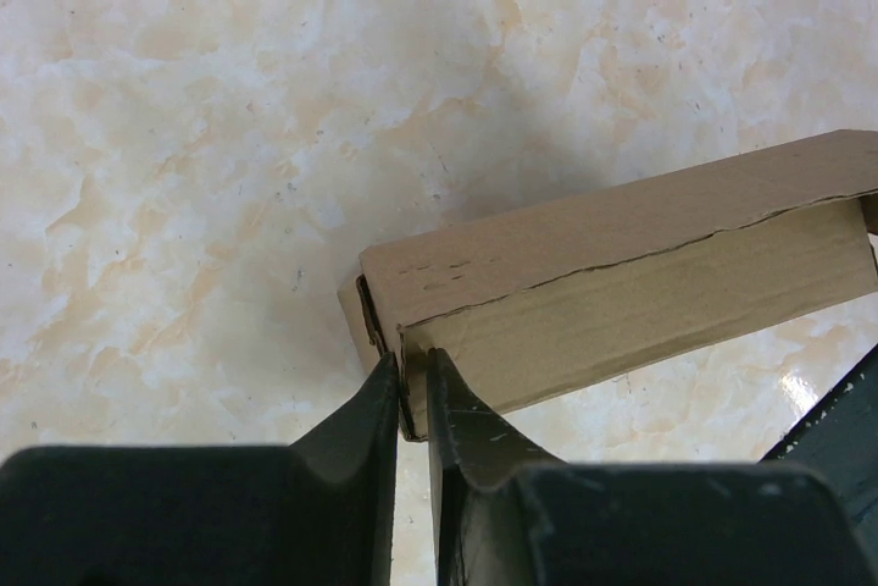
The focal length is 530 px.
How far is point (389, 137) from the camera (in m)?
0.245
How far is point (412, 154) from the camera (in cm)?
24.8
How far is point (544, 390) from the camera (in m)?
0.168
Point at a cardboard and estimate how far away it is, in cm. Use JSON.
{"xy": [671, 269], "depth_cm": 17.5}
